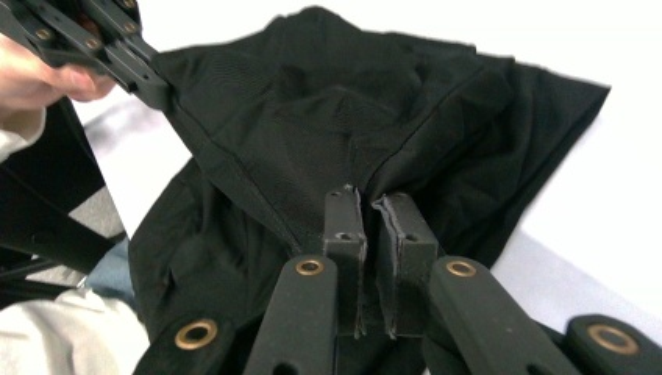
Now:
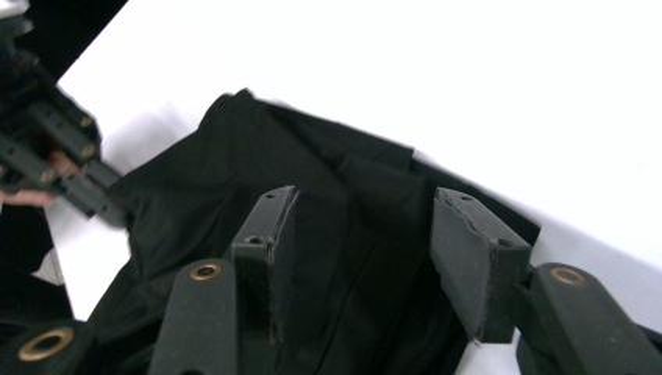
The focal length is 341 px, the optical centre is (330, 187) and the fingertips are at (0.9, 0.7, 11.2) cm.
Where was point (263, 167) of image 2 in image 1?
[325, 56]
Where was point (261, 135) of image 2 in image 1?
[325, 33]
